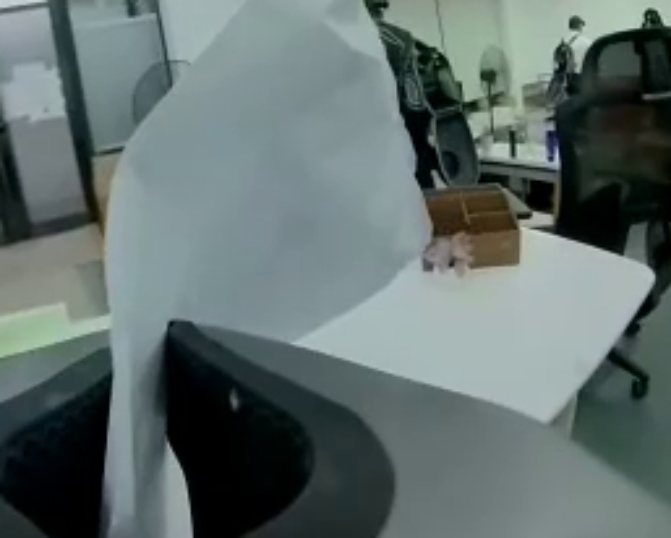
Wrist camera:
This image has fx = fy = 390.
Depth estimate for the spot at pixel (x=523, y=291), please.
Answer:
about 0.78 meters
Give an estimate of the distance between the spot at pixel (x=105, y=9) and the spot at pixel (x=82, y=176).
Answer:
about 1.64 meters
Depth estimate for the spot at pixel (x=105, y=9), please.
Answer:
about 2.59 meters
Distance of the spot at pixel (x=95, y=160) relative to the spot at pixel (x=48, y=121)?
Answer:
about 0.58 meters
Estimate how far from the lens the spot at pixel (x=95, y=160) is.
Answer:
about 2.91 meters
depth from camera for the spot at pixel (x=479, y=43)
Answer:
about 5.71 meters
